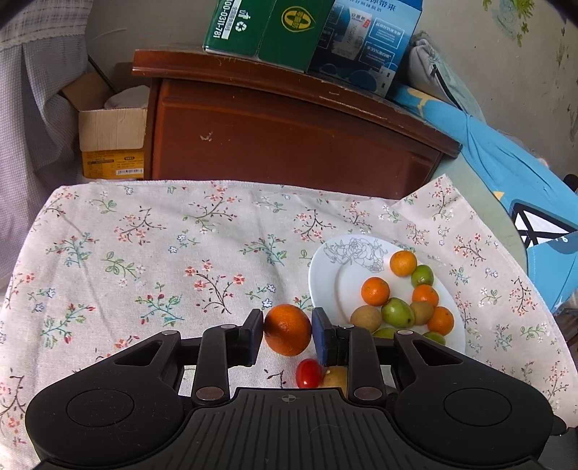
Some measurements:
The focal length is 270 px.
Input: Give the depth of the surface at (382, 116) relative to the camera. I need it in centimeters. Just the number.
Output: 30.7
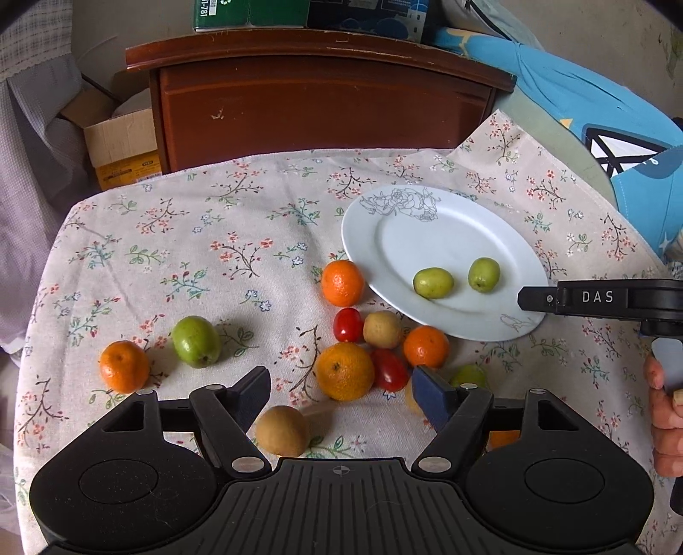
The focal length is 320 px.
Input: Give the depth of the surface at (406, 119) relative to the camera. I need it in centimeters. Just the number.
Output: 37.3
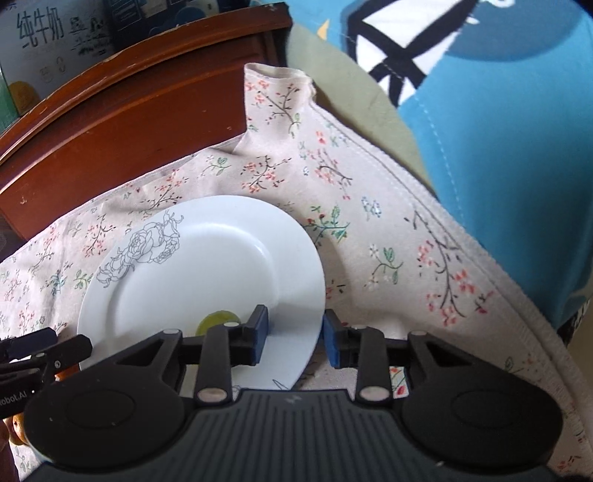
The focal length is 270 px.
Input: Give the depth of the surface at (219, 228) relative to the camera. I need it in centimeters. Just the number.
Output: 19.6
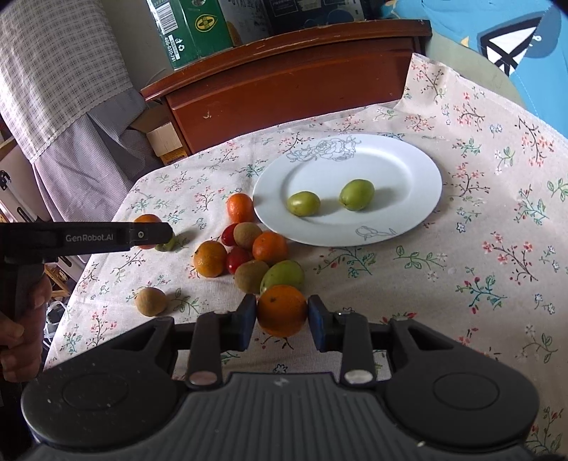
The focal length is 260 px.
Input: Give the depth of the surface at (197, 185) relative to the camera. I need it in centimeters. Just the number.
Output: 39.2
